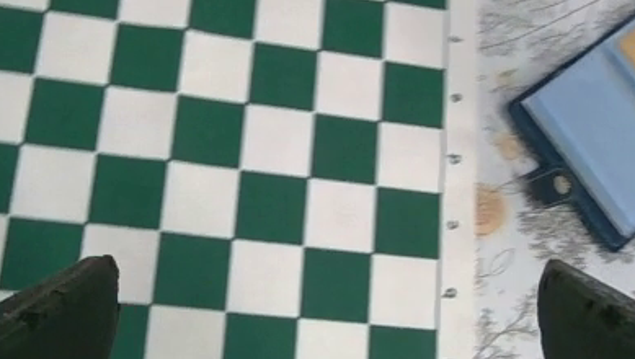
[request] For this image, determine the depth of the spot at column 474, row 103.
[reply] 15.8in.
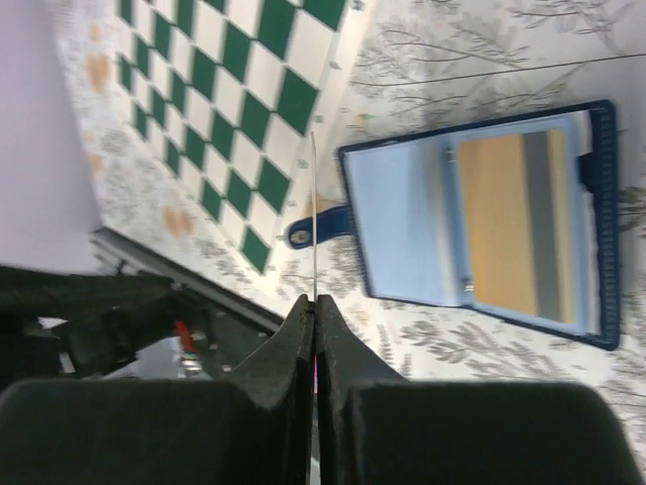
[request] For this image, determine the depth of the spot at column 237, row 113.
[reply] 14.0in.
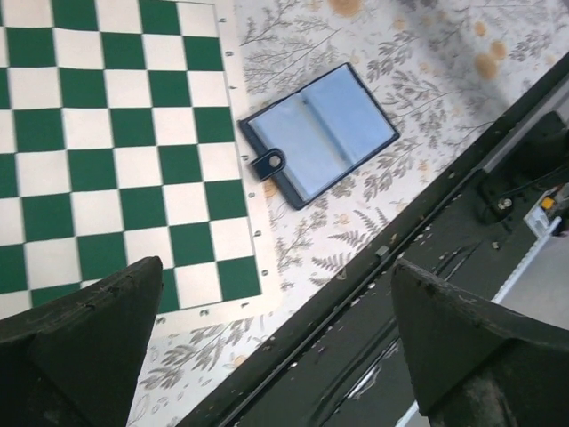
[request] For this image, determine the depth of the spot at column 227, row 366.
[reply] 13.1in.
